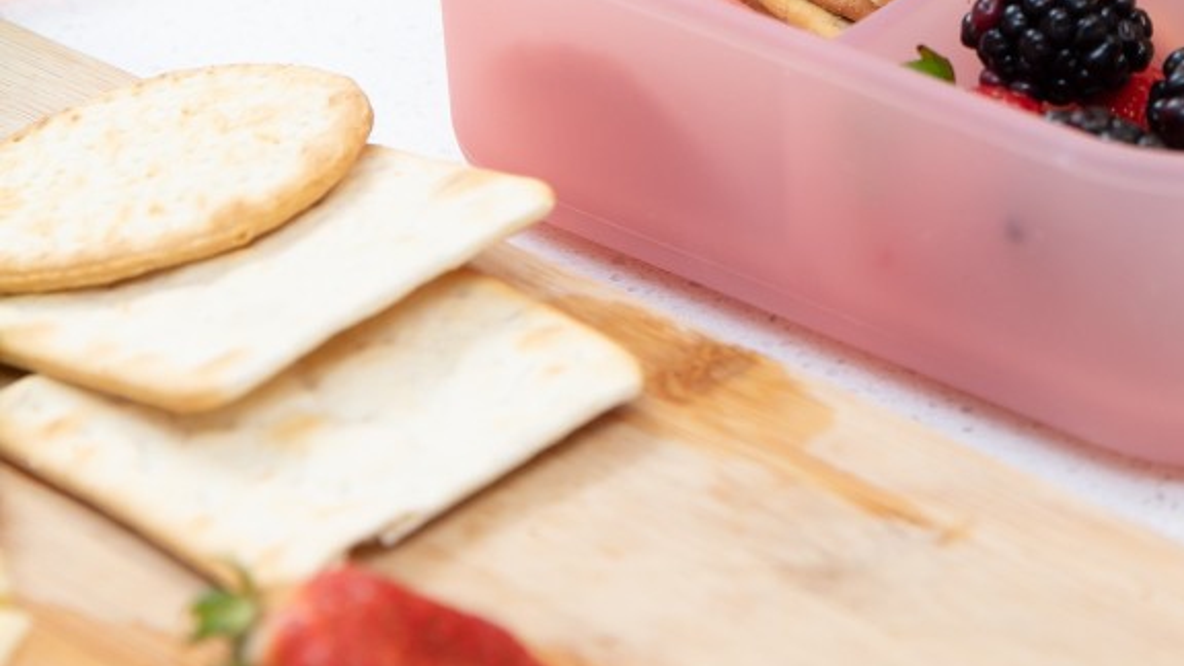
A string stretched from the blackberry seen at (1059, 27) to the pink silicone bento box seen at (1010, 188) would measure 2.9 centimetres.
